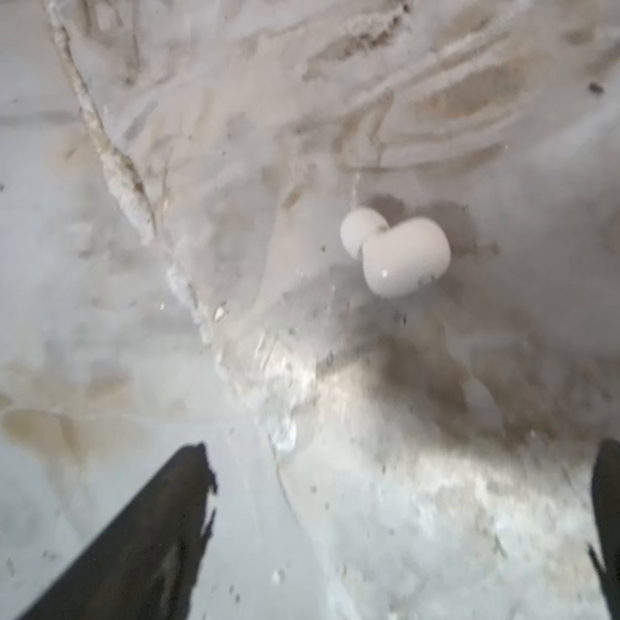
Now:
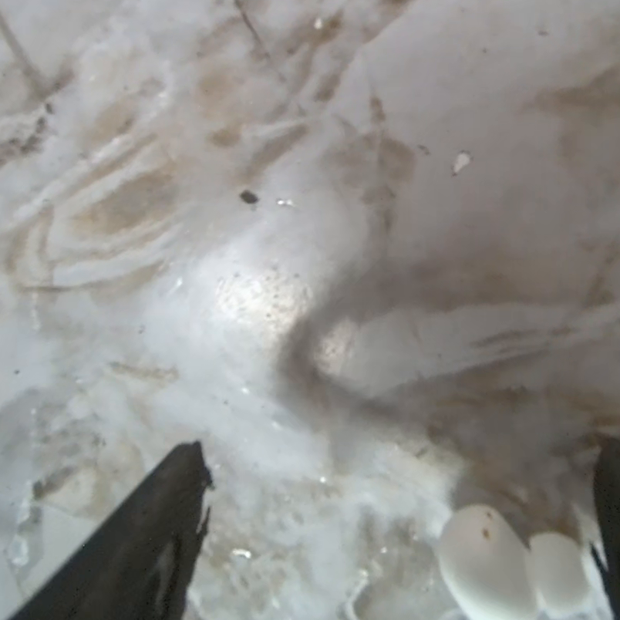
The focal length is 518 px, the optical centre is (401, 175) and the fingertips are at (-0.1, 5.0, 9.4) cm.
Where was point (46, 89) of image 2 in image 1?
out of view
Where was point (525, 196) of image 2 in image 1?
out of view
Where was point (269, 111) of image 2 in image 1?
out of view
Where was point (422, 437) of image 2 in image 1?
out of view
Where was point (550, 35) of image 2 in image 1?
out of view
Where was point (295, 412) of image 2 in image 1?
[617, 289]
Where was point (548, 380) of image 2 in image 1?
out of view
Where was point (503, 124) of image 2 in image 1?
out of view
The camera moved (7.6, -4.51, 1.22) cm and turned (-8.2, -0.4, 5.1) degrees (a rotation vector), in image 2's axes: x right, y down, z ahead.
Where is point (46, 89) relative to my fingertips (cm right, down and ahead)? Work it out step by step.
In image 1: out of view, so can't triangulate
Depth by eye ≈ 11.4 cm
Right of the camera = (x − centre x) × depth / focal length = (46 − 401) × 11.4 / 518 = -7.8 cm
Down from the camera = (y − centre y) × depth / focal length = (89 − 175) × 11.4 / 518 = -1.9 cm
From the fingertips = (right, down, depth) − fingertips = (-7.8, -1.9, 11.4) − (-0.1, 5.0, 9.4) = (-7.7, -6.9, 2.0) cm
Between the fingers? no
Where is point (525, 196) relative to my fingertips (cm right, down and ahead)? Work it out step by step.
In image 1: out of view, so can't triangulate
Depth by eye ≈ 9.4 cm
Right of the camera = (x − centre x) × depth / focal length = (525 − 401) × 9.4 / 518 = 2.3 cm
Down from the camera = (y − centre y) × depth / focal length = (196 − 175) × 9.4 / 518 = 0.4 cm
From the fingertips = (right, down, depth) − fingertips = (2.3, 0.4, 9.4) − (-0.1, 5.0, 9.4) = (2.4, -4.6, 0.0) cm
Between the fingers? no
